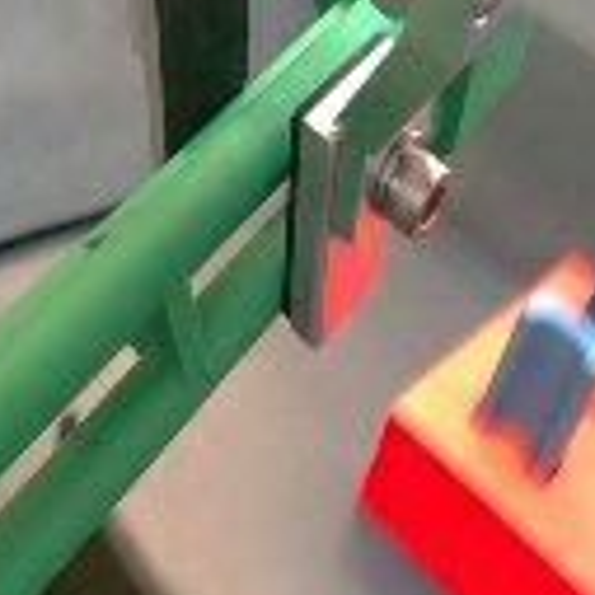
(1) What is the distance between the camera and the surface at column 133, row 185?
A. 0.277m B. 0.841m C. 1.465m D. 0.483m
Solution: D. 0.483m
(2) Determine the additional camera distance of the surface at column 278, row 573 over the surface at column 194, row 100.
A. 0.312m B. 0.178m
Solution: B. 0.178m
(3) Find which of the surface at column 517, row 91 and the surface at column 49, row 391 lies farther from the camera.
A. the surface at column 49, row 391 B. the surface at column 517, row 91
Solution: B. the surface at column 517, row 91
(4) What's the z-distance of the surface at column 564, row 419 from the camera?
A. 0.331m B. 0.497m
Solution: A. 0.331m
